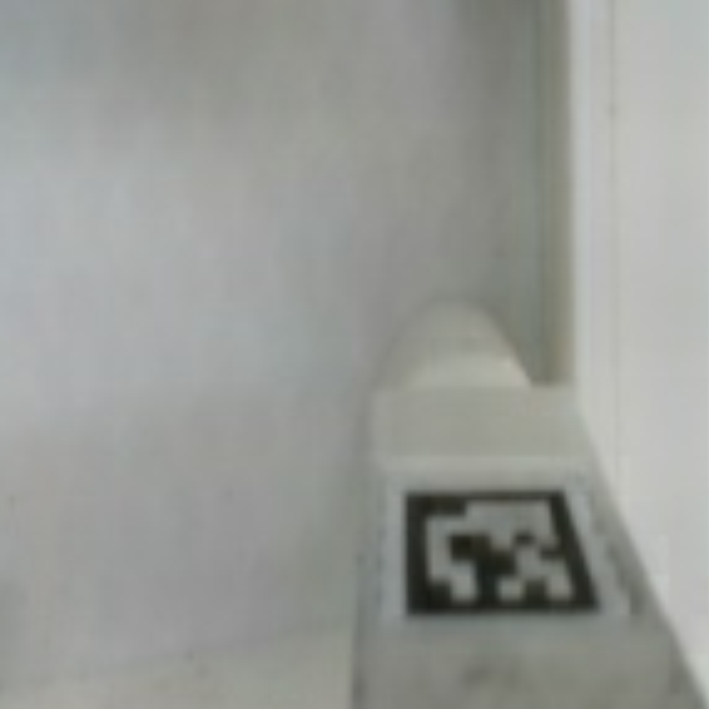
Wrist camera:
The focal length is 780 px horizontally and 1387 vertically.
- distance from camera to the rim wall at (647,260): 120 millimetres.
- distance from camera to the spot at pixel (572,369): 127 millimetres.
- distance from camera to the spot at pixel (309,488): 157 millimetres.
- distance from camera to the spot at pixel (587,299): 123 millimetres.
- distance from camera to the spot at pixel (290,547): 159 millimetres.
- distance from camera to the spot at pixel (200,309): 154 millimetres.
